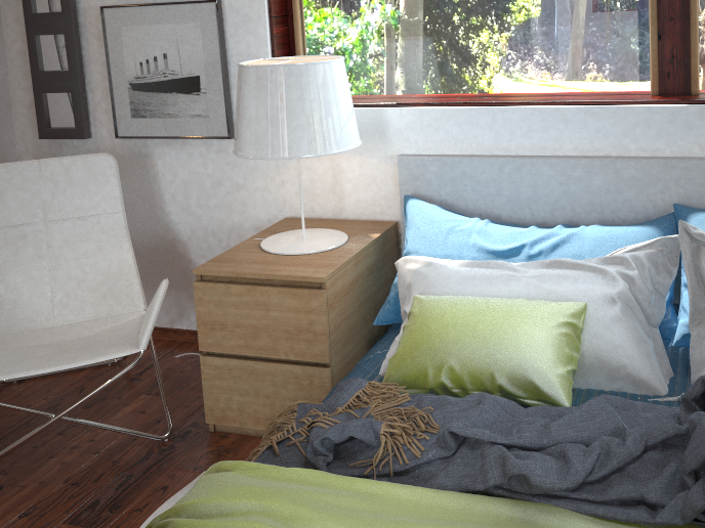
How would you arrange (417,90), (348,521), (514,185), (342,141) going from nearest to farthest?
(348,521)
(342,141)
(514,185)
(417,90)

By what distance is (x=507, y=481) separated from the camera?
68.3 inches

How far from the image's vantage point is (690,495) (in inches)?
60.9

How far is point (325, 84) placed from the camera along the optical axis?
263 cm

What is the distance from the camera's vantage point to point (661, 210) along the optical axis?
271 cm

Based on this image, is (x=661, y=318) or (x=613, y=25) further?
(x=613, y=25)

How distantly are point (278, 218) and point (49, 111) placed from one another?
1033mm

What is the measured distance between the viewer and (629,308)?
2.31m

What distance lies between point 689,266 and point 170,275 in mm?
2003

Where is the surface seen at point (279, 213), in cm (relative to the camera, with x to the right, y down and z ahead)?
(-27, -19, 328)

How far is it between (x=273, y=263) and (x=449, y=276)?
546 mm

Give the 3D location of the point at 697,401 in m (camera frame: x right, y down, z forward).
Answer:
(0.67, 0.26, 1.77)

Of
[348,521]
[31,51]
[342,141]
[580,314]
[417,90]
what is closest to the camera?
[348,521]

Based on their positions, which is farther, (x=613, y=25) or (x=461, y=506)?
(x=613, y=25)

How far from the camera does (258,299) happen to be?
2653 millimetres

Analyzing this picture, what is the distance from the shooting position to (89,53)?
3399 mm

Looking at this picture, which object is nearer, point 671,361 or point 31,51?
point 671,361

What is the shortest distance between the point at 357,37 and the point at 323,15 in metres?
0.15

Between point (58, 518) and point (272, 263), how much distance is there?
2.80 ft

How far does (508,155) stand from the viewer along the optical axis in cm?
288

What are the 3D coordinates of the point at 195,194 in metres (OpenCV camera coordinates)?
(-0.59, -0.26, 3.40)

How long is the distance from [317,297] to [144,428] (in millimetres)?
766

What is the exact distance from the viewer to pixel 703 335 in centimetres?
225
